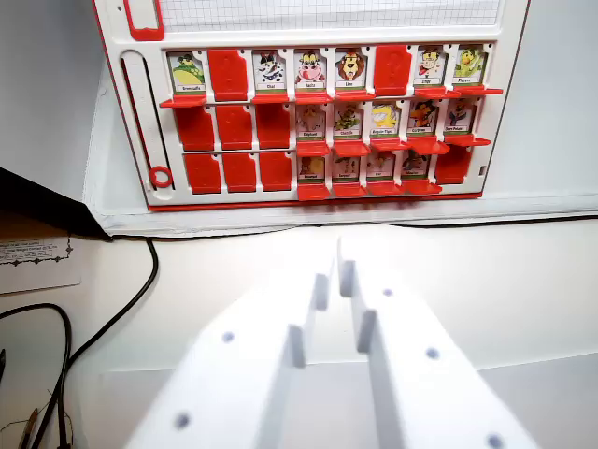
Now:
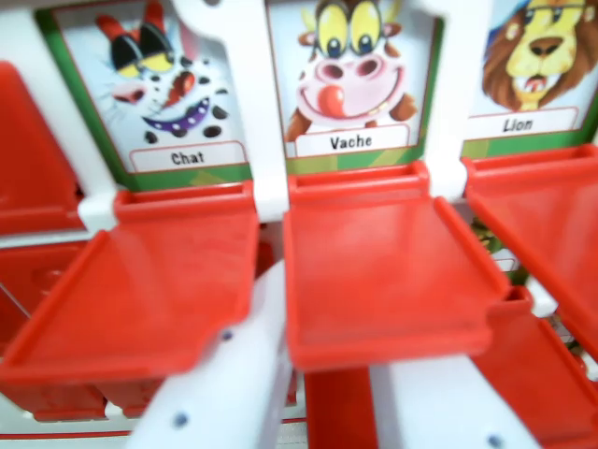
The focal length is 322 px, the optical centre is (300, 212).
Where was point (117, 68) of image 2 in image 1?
[261, 63]
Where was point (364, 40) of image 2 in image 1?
[312, 61]
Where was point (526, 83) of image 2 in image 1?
[348, 74]
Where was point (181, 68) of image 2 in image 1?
[274, 64]
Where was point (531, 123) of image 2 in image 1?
[351, 84]
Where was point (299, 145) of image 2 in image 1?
[297, 85]
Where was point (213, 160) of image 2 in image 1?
[276, 87]
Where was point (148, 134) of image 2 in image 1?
[263, 79]
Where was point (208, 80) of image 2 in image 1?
[279, 67]
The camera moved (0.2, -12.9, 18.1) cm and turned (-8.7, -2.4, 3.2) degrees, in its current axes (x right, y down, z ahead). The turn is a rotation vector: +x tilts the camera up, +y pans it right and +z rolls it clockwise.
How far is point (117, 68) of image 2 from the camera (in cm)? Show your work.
In image 1: (261, 63)
Lens distortion: small
With the camera's turn undone = (261, 63) rotated by (8.7, 2.4, -3.2) degrees = (261, 2)
Parallax in x = 261 - 117 = 144 px
Pixels from centre = 261 - 300 = -39 px
Depth = (focal length * move right - pixels from centre * move ahead) / parallax = (322 * 0.2 - (-39) * 18.1) / 144 = (64.4 - (-705.9)) / 144 = 770.3 / 144 = 5.3 cm
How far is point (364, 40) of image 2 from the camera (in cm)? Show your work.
In image 1: (312, 61)
Lens distortion: small
With the camera's turn undone = (312, 61) rotated by (8.7, 2.4, -3.2) degrees = (317, -5)
Parallax in x = 317 - 364 = -47 px
Pixels from centre = 317 - 300 = 17 px
Depth = (focal length * move right - pixels from centre * move ahead) / parallax = (322 * 0.2 - 17 * 18.1) / (-47) = (64.4 - 307.7) / (-47) = -243.3 / (-47) = 5.2 cm
